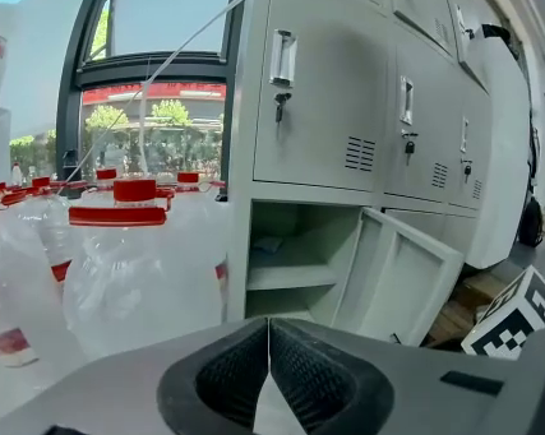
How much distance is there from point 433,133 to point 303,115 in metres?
0.390

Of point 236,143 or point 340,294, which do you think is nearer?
point 236,143

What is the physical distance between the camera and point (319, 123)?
13.34 inches

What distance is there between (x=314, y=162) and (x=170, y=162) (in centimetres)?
96.8

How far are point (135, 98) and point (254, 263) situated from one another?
1.153m

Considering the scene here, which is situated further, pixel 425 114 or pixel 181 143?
pixel 181 143

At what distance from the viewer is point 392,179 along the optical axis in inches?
16.31

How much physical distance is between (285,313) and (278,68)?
2.331 ft

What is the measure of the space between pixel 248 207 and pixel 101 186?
514mm

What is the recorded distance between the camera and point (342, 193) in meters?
0.391

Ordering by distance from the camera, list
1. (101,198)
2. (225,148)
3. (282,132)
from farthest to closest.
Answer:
(225,148) → (101,198) → (282,132)

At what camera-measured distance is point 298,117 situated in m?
0.327

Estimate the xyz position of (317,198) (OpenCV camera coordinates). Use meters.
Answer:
(0.089, -0.039, 0.379)

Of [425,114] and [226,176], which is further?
[226,176]

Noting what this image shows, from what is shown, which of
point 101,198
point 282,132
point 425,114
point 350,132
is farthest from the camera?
point 101,198

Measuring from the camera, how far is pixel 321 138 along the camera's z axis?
34.8 cm

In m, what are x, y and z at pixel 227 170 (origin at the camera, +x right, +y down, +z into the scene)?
(-0.243, -0.260, 1.028)

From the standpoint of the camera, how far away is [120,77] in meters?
0.769

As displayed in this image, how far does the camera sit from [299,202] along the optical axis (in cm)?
37.9

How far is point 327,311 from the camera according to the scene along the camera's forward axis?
0.568m

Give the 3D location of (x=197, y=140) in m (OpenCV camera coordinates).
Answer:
(-0.427, -0.442, 1.024)

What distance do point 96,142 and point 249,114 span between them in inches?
48.65

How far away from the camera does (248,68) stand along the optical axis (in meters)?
0.283
